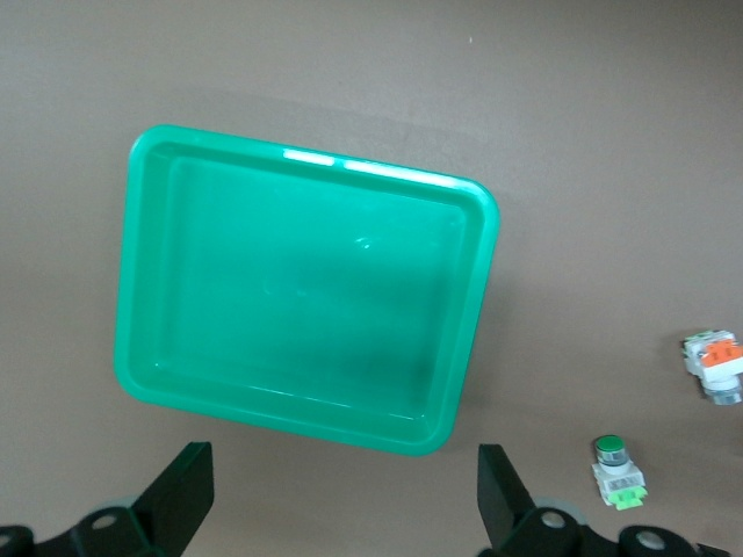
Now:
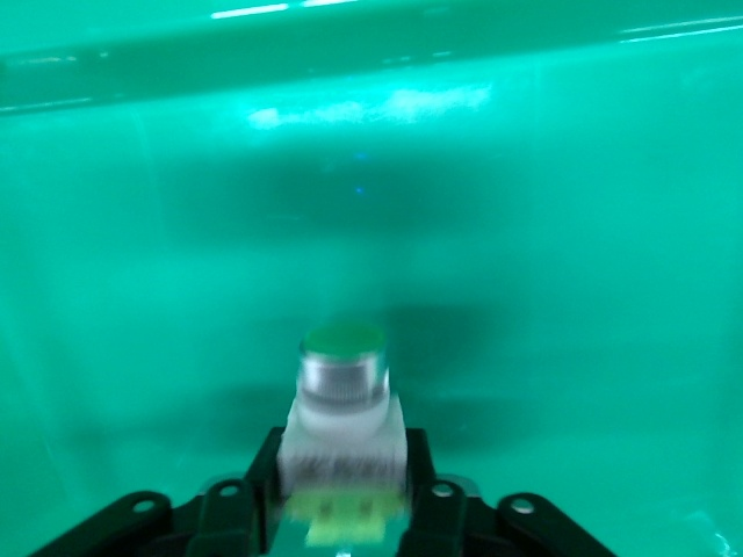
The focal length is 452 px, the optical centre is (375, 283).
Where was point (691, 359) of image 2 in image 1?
[411, 317]
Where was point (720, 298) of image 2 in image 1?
[424, 295]
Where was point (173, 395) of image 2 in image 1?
[214, 270]
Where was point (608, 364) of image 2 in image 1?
[379, 310]
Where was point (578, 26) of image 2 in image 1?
[383, 186]
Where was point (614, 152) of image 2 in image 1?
[392, 229]
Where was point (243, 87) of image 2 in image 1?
[277, 172]
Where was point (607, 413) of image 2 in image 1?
[376, 331]
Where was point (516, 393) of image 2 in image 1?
[342, 311]
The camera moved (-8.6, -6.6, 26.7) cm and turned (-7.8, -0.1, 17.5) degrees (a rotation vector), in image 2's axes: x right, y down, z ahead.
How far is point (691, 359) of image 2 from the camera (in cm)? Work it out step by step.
Match in image 1: (411, 317)
Lens distortion: small
With the camera's turn undone = (411, 317) rotated by (7.8, 0.1, -17.5) degrees = (411, 244)
Shift in x = 411 - 691 = -280 px
Pixels from centre = 411 - 375 = 36 px
Depth = (focal length × move right - pixels from centre × move ahead) / shift = (452 × (-8.6) - 36 × 26.7) / (-280) = (-3887.2 - 961.2) / (-280) = -4848.4 / (-280) = 17.3 cm
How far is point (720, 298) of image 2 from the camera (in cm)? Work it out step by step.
Match in image 1: (424, 295)
Lens distortion: small
With the camera's turn undone = (424, 295) rotated by (7.8, 0.1, -17.5) degrees = (417, 219)
Shift in x = 417 - 720 = -303 px
Pixels from centre = 417 - 375 = 42 px
Depth = (focal length × move right - pixels from centre × move ahead) / shift = (452 × (-8.6) - 42 × 26.7) / (-303) = (-3887.2 - 1121.4) / (-303) = -5008.6 / (-303) = 16.5 cm
